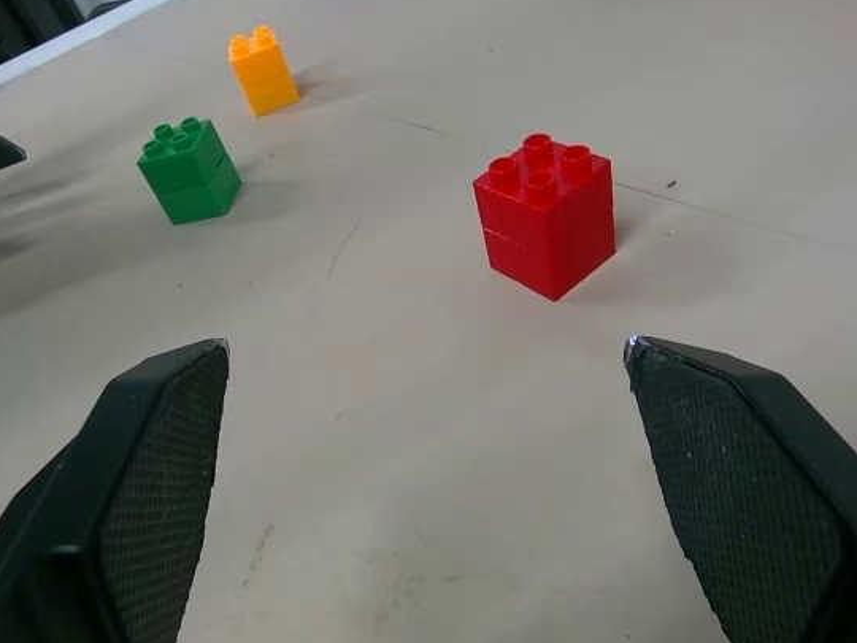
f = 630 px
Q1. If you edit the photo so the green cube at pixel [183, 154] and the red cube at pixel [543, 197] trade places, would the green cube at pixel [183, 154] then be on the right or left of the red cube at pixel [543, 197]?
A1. right

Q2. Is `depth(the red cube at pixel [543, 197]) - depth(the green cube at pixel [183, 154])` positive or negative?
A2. negative

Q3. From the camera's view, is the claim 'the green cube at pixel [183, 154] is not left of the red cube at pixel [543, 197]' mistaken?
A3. yes

